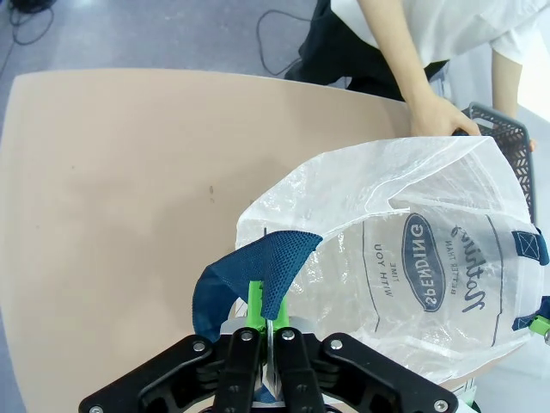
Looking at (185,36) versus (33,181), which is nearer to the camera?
(33,181)

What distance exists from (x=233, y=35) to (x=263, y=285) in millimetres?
1389

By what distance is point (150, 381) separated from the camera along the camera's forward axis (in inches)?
3.21

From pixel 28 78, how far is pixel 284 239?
17.70 inches

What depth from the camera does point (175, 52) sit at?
3.833 ft

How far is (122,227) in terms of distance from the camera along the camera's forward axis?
0.365m

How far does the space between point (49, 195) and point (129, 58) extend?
3.415 ft

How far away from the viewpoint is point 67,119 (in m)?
0.342

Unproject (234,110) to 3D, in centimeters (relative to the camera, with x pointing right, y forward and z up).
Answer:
(-5.5, 41.0, 13.7)

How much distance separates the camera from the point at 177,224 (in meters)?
0.387

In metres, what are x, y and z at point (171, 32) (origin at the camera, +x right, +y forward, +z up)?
(-0.451, 1.160, 0.779)

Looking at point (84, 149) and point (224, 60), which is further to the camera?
point (224, 60)

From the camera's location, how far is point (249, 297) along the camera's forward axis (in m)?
0.134

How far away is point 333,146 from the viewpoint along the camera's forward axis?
0.450 metres

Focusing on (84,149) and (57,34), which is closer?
(84,149)

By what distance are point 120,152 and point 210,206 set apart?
0.139 meters

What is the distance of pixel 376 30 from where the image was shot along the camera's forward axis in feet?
1.337
